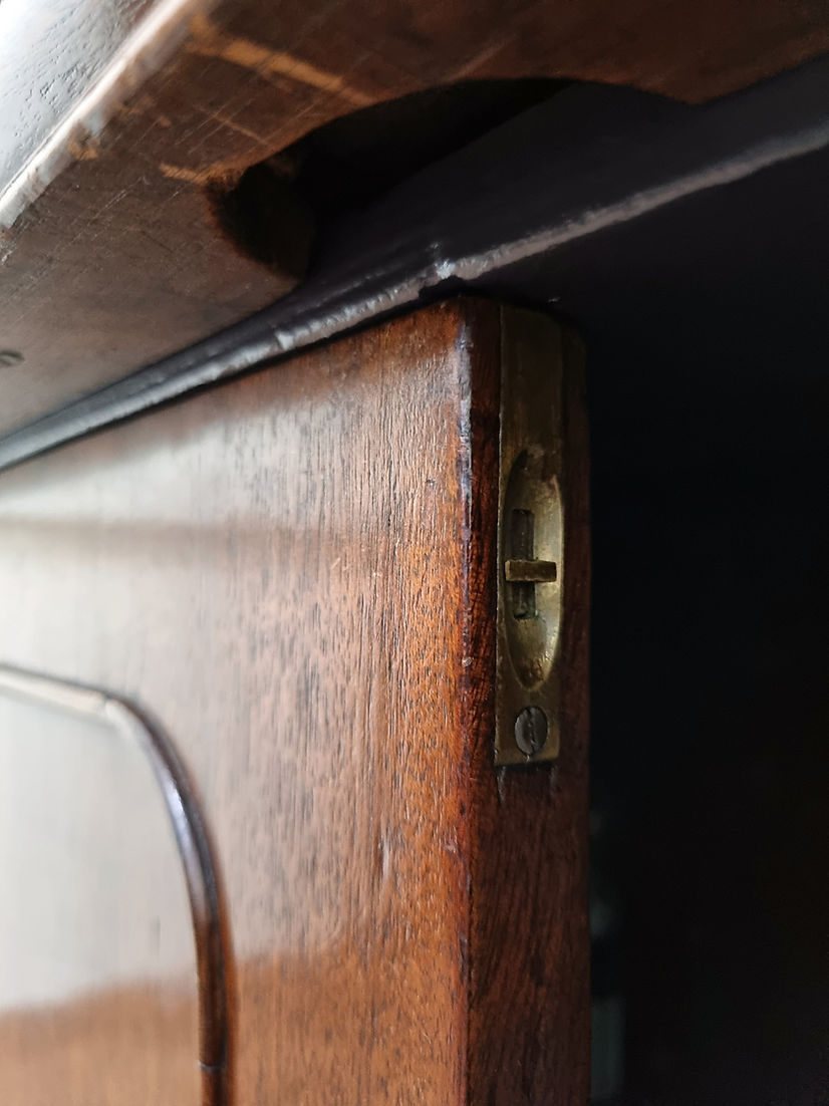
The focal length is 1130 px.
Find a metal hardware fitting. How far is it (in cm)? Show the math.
Position in the image: (528, 541)
Opposite edges: (525, 763), (532, 315)
Span in the image = √((532 - 525)² + (763 - 315)²) = 448 px
Real span ≈ 7.5 cm
Depth = focal length · real span / span in the image = 1130 · 7.5 / 448 = 18.9 cm
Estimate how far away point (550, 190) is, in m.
0.16
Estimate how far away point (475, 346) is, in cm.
18.4
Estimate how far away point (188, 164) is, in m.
0.16
